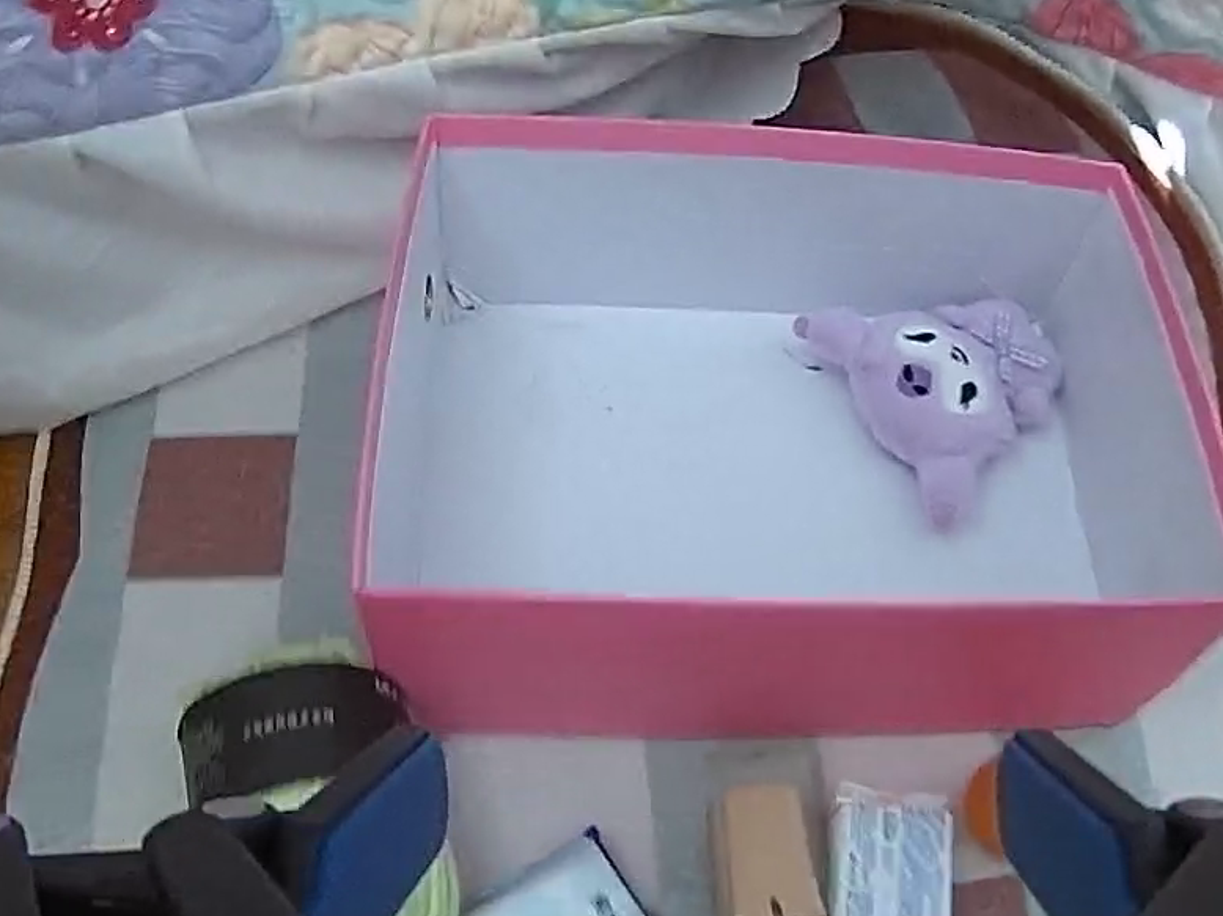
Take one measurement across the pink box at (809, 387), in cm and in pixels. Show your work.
Real size ≈ 22.7 cm
Endpoints: (801, 734), (815, 132)
Apparent size = sqrt((815 - 801)^2 + (734 - 132)^2) = 602 px
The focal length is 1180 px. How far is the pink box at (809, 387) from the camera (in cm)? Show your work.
Depth = focal length * real size / apparent size = 1180 * 22.7 / 602 = 44.5 cm
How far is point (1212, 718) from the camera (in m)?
0.44
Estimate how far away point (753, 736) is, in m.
0.42
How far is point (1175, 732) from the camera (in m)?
0.44
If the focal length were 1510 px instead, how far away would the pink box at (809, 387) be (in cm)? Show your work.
Depth = focal length * real size / apparent size = 1510 * 22.7 / 602 = 56.9 cm
